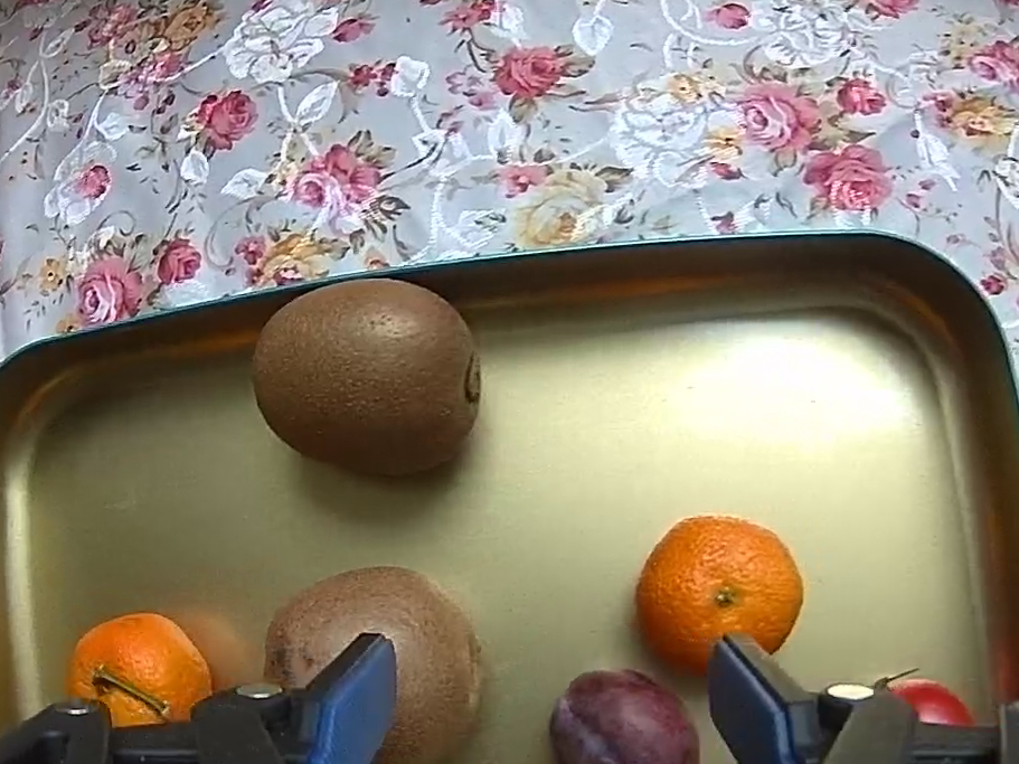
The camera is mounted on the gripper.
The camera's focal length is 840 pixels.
(1) In the camera image, the kiwi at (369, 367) is absent from which side of the plum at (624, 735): right or left?
Options: left | right
Solution: right
(2) Would a gripper entering from the right border of the photo reach the gold tray at (823, 387) sooner than one entering from the left border?
Options: yes | no
Solution: yes
(3) From the camera's view, the kiwi is on which side of the plum: left or right?
Options: right | left
Solution: left
